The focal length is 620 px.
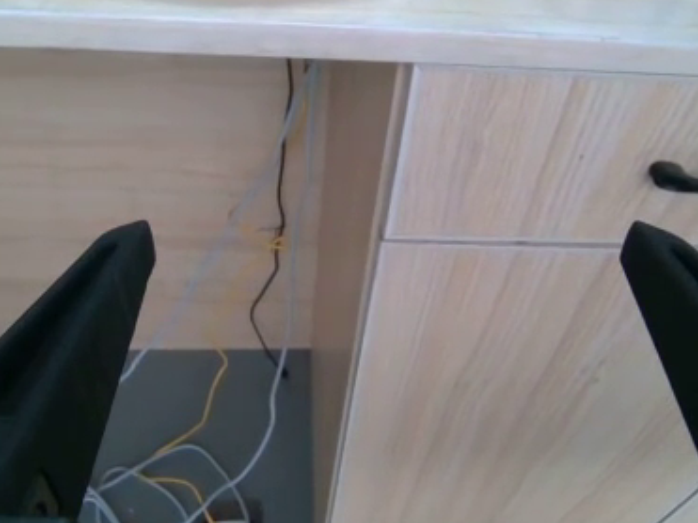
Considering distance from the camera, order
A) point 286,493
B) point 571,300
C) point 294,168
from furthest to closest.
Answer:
point 286,493 → point 294,168 → point 571,300

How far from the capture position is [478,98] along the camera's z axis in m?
0.359

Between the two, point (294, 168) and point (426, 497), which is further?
point (294, 168)

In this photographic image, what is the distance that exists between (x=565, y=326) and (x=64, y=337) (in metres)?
0.480

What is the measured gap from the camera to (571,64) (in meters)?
0.346

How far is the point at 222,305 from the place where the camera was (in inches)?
48.13

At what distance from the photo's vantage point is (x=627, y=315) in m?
0.515

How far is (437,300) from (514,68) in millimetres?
196

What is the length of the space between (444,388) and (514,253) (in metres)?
0.178

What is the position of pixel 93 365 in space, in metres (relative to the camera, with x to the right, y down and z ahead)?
(-0.042, 0.017, 0.103)

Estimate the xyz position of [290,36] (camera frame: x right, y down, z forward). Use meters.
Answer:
(-0.030, -0.114, 0.323)

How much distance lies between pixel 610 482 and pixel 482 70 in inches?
23.34

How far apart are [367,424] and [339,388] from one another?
4.9 cm

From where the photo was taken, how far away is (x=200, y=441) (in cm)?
119.3

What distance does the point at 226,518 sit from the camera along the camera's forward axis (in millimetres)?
1110

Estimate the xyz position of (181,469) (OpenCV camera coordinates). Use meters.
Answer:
(-0.307, 0.382, 1.159)

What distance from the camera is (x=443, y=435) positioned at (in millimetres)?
643

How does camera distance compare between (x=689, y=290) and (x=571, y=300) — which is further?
(x=571, y=300)

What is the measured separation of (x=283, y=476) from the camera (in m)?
1.164

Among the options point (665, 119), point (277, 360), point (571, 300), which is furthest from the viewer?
point (277, 360)

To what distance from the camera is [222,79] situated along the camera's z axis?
34.60 inches

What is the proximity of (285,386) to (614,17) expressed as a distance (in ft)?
3.386
